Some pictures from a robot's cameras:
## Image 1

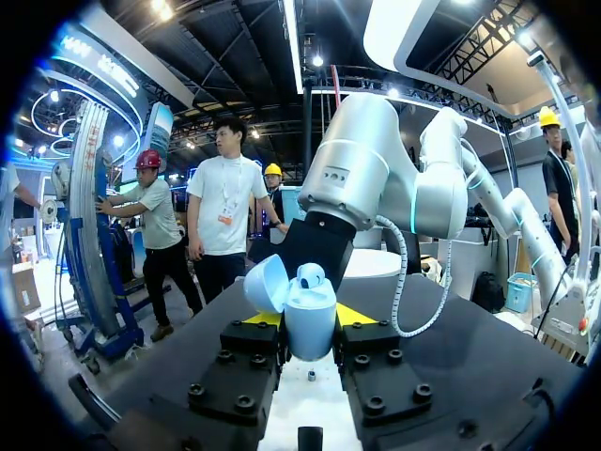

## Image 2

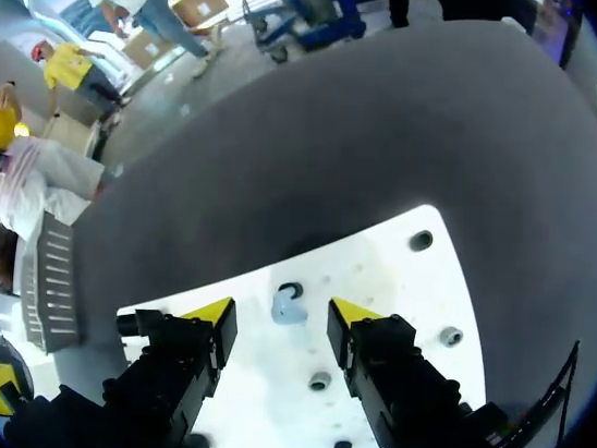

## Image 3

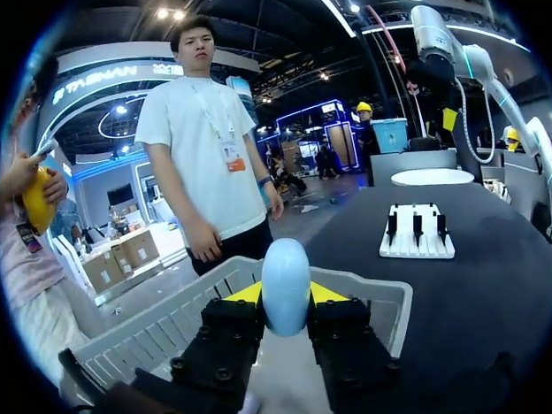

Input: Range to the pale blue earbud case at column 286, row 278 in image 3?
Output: 0.083 m
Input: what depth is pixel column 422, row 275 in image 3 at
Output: 0.200 m
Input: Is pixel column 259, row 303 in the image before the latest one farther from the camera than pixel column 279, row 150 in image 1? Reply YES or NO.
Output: NO
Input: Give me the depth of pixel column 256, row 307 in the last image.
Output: 0.082 m
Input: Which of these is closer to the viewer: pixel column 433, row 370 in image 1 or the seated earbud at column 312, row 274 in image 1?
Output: the seated earbud at column 312, row 274 in image 1
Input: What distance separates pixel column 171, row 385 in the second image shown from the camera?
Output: 0.048 m
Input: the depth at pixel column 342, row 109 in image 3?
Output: 5.026 m
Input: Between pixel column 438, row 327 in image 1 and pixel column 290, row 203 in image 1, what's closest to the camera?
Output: pixel column 438, row 327 in image 1
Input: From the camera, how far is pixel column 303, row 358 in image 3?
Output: 0.145 m
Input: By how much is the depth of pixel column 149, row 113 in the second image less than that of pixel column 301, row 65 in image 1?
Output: 0.913 m
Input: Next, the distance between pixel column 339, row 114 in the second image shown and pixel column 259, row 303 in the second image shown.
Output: 0.147 m
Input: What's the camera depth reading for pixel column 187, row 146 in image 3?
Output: 0.488 m
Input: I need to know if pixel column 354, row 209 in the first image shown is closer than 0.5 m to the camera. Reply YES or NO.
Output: YES
